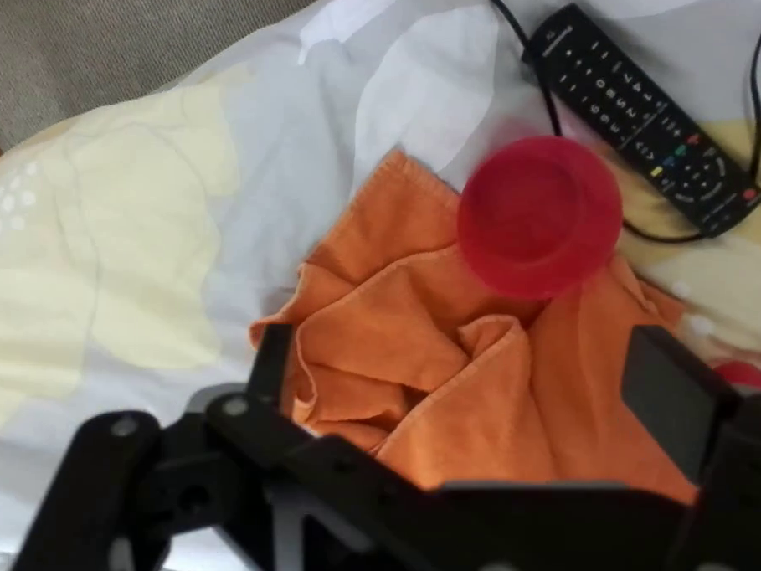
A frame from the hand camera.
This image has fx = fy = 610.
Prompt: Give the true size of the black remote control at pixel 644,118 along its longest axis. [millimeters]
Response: about 212 mm

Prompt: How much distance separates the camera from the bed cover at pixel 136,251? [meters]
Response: about 0.50 m

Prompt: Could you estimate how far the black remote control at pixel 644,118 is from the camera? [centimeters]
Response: about 44 cm

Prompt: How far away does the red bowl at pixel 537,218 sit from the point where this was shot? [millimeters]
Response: about 486 mm

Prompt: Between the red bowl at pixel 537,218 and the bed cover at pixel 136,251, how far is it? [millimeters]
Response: about 324 mm

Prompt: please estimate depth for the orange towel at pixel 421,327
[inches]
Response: about 19 in

